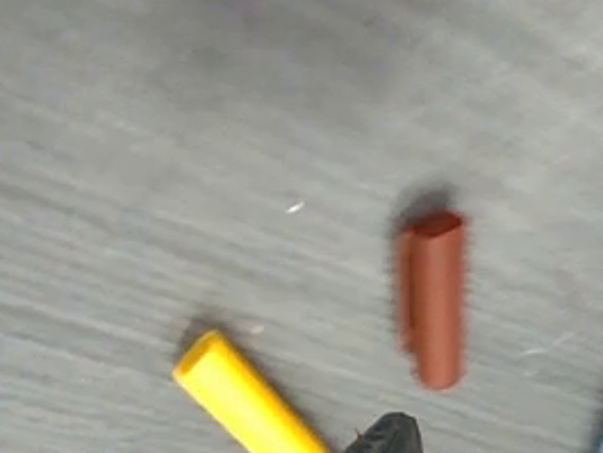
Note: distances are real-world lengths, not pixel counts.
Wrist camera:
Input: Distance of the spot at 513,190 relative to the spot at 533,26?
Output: 0.035 metres
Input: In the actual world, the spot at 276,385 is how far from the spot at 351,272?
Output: 0.033 metres
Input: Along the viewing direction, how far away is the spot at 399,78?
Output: 0.193 metres
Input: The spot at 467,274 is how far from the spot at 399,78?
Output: 0.048 metres
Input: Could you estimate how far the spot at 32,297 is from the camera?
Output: 0.211 metres
